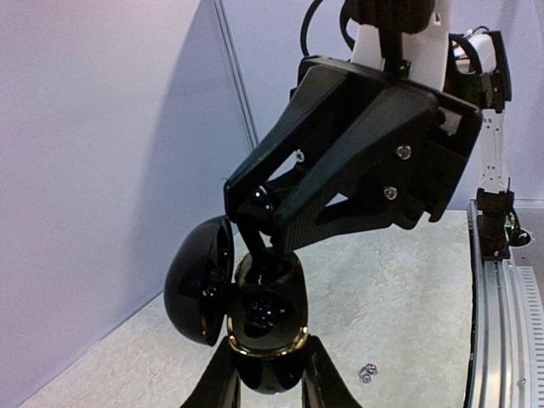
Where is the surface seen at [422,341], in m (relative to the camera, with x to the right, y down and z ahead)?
(0.243, 0.224, 0.378)

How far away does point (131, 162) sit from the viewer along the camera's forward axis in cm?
66.8

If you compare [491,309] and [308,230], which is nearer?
[308,230]

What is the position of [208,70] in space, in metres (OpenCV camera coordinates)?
(-0.203, -0.431, 0.885)

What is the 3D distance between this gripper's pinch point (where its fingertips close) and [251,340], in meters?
0.030

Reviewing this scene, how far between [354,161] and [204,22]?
39.39 inches

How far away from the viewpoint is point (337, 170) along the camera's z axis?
0.090m

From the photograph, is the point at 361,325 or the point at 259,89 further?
the point at 259,89

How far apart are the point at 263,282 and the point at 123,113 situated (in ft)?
2.332

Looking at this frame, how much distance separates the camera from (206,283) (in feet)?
0.237

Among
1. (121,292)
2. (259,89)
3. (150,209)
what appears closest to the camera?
(121,292)

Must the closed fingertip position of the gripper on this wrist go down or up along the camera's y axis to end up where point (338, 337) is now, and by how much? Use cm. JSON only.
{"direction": "down", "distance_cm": 18.0}

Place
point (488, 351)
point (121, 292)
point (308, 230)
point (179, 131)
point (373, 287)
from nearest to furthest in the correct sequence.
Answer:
point (308, 230) → point (488, 351) → point (373, 287) → point (121, 292) → point (179, 131)

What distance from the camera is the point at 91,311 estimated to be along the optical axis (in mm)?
558

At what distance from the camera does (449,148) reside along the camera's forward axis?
11.2cm

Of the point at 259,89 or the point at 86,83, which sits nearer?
the point at 86,83

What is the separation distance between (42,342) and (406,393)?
2.307 ft

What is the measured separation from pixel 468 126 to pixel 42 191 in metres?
0.683

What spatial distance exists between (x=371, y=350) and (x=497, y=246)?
37.3cm

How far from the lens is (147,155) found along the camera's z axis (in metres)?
0.708

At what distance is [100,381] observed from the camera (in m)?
0.428

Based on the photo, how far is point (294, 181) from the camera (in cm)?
13.2

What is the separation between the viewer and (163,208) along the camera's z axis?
0.749 meters

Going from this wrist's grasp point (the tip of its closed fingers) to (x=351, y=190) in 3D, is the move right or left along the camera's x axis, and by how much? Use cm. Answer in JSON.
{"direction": "right", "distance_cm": 3.7}

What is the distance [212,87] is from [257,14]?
0.987ft

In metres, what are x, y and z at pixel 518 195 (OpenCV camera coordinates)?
(0.724, -0.015, 0.625)

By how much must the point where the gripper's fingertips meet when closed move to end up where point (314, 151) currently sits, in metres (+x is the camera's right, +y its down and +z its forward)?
(0.021, -0.076, 0.042)
